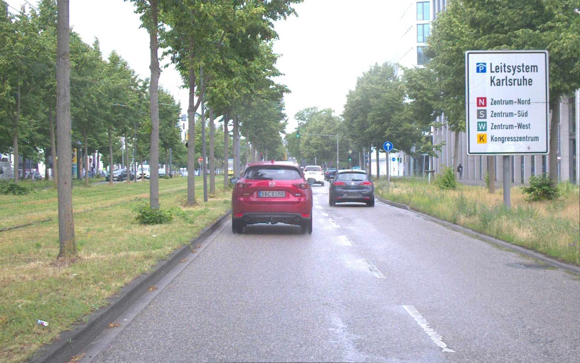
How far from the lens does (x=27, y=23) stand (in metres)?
53.4

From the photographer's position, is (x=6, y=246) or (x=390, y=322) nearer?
(x=390, y=322)

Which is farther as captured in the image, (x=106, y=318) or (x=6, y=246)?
(x=6, y=246)

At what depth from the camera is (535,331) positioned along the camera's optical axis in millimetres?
9865

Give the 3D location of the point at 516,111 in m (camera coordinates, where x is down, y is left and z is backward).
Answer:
(-1.88, -6.57, -29.79)

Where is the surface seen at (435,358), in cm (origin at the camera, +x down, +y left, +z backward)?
(146, -120, -840)

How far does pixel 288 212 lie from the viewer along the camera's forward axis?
73.3 ft

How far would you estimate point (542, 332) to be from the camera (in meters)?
9.74

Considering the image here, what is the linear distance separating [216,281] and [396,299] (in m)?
2.78

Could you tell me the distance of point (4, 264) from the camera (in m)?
15.3

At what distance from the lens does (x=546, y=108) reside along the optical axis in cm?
2980

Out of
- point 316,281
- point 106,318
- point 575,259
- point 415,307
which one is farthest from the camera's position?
point 575,259

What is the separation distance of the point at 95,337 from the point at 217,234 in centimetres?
1392

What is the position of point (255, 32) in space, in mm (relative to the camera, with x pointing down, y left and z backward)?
(-5000, 1139, -35942)

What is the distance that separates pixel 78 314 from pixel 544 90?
900 inches

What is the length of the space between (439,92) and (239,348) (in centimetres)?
4571

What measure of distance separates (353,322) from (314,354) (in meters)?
1.93

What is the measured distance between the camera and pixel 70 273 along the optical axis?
1283cm

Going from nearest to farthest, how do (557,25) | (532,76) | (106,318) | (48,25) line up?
(106,318) < (532,76) < (557,25) < (48,25)

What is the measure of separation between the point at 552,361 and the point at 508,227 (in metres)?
14.8

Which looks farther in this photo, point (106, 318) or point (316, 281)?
point (316, 281)

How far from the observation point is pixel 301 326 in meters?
9.95

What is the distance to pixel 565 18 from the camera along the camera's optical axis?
31965 millimetres
